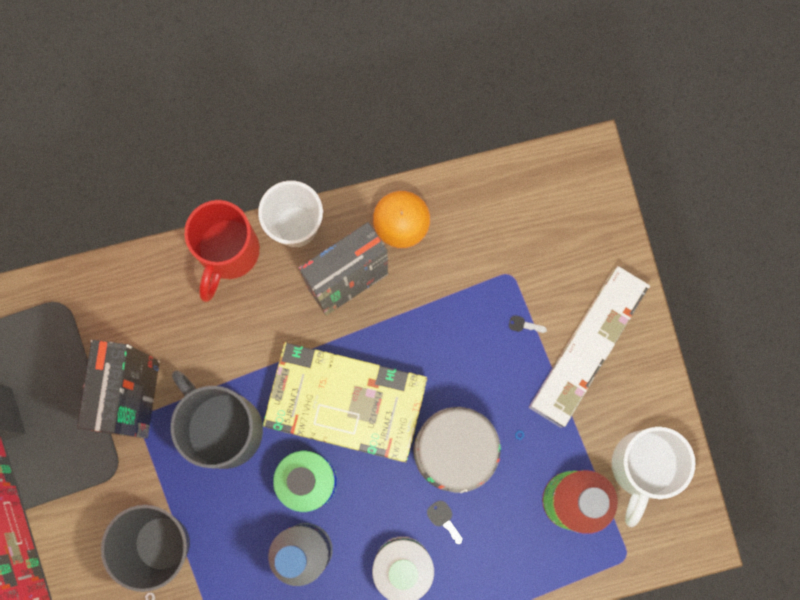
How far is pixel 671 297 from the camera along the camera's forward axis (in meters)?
2.221

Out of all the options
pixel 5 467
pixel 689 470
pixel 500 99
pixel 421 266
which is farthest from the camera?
pixel 500 99

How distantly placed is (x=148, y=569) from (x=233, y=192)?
0.914 metres

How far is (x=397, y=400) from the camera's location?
1.454 meters

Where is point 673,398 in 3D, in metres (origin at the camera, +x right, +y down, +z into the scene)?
(0.317, 0.114, 1.517)

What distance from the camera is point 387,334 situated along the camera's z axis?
5.007 feet

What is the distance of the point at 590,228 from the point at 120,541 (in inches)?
25.37

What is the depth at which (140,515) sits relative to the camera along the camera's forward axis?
1.435 meters

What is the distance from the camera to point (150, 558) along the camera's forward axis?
1486 mm

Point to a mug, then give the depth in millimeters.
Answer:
[214,426], 1507 millimeters

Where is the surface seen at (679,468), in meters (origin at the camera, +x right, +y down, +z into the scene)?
(0.317, 0.191, 1.484)

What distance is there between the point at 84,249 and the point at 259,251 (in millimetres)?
785

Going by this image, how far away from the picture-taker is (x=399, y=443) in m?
1.448

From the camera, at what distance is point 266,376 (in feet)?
4.983

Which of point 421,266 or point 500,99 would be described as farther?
point 500,99

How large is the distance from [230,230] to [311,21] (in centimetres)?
85.1

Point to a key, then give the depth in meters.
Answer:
[523,324], 1.525 meters

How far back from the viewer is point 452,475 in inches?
53.42

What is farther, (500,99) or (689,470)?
(500,99)
